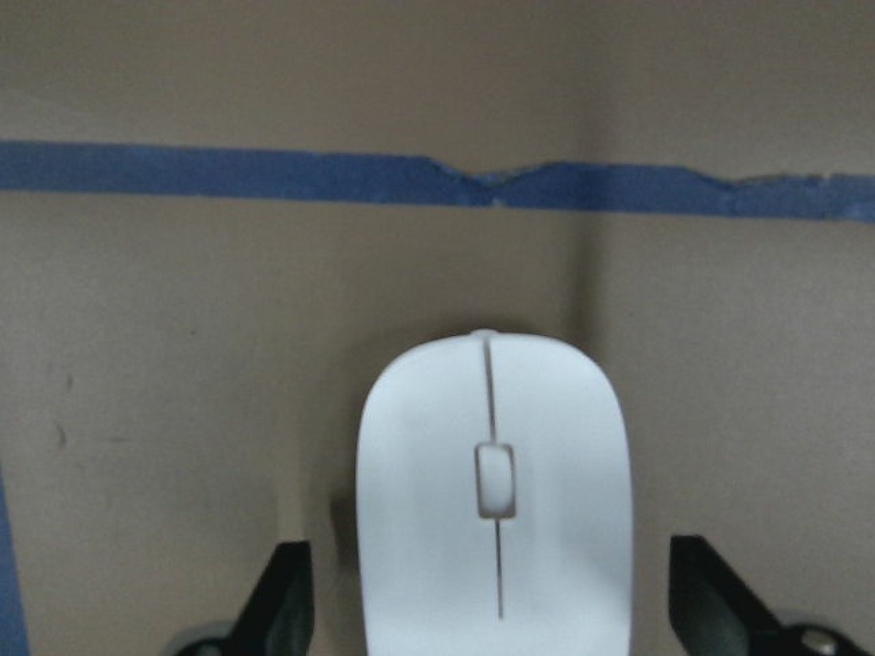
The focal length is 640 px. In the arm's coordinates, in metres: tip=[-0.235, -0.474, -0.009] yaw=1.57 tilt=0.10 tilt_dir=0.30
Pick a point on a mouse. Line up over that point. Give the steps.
Mouse: at (494, 479)
Spot straight below the gripper: (487, 556)
Gap right in the image ≈ -0.001 m
Gap up in the image ≈ 0.034 m
Image right, in the arm's axes = (cos(yaw), sin(yaw)) = (cos(1.57), sin(1.57)) = (0.001, 1.000)
Image up, in the arm's axes = (-sin(yaw), cos(yaw)) = (-1.000, 0.001)
Move = gap right × image right + gap up × image up = -0.001 × (0.001, 1.000) + 0.034 × (-1.000, 0.001) = (-0.034, -0.001) m
New position = tip + move = (-0.235, -0.474) + (-0.034, -0.001) = (-0.269, -0.475) m
Distance to move = √((-0.034)² + (-0.001)²) = 0.034 m
Lined up to begin with (within 0.02 m)? 0.034 ≥ 0.02, so no
